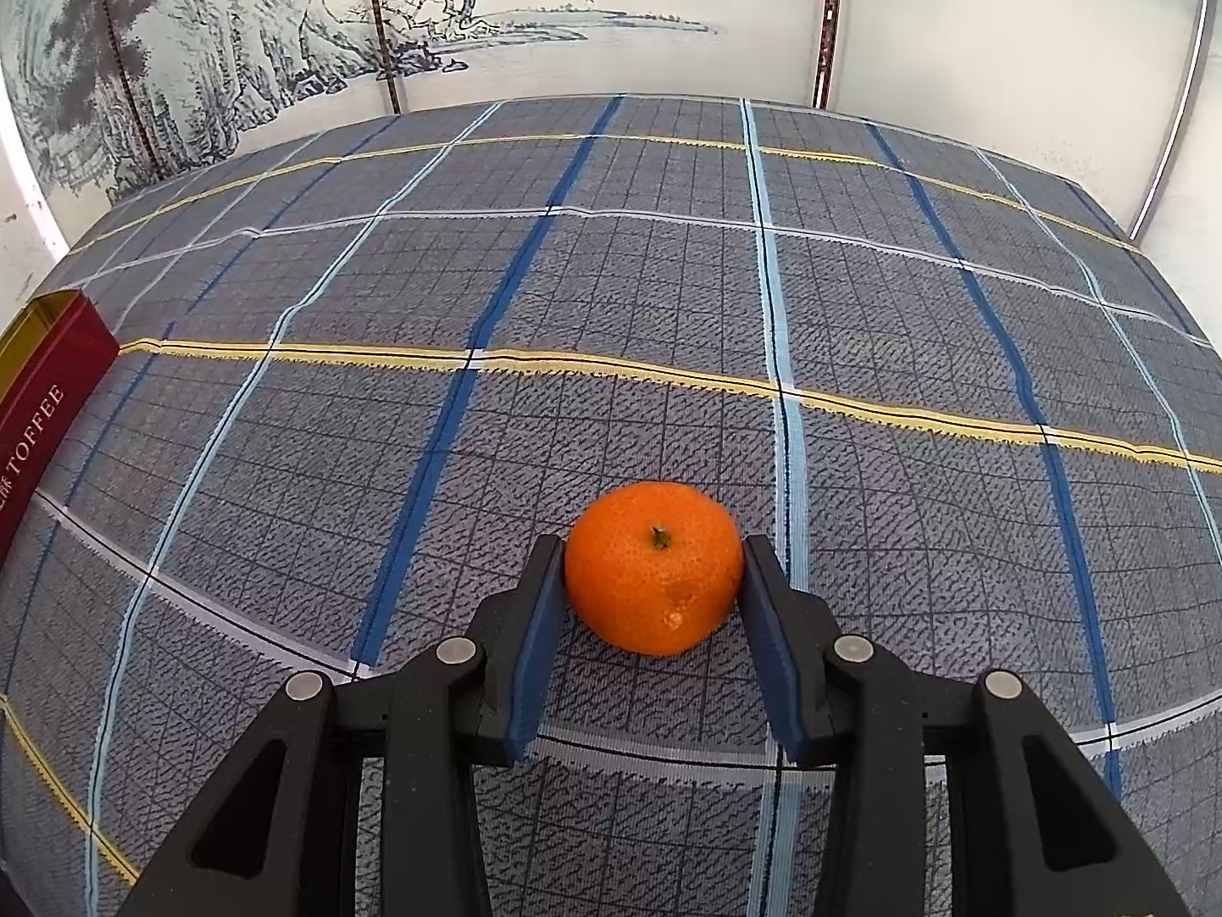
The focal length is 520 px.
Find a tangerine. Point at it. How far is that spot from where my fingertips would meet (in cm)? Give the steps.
Where the fingertips would meet: at (652, 561), depth ≈ 12.9 cm
Tangerine: at (653, 552), depth ≈ 9.9 cm
Ahead = object depth − fingertip depth = 9.9 − 12.9 = -3.0 cm
Right of the fingertips ≈ 0.0 cm
Down from the fingertips ≈ -1.0 cm
Straight-line distance = √(ahead² + right² + down²) = √((-3.0)² + 0.0² + (-1.0)²) = 3.2 cm
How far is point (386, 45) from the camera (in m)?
0.44
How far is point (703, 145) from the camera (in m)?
0.30
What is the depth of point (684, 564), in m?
0.10
